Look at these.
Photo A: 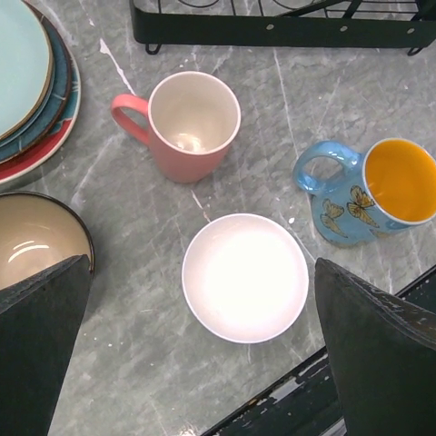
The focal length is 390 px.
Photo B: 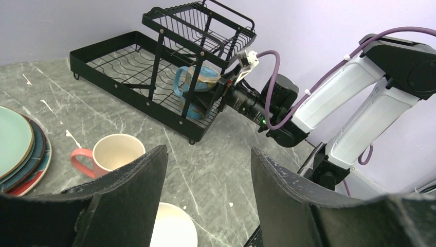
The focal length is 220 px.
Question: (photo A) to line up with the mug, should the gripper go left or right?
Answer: right

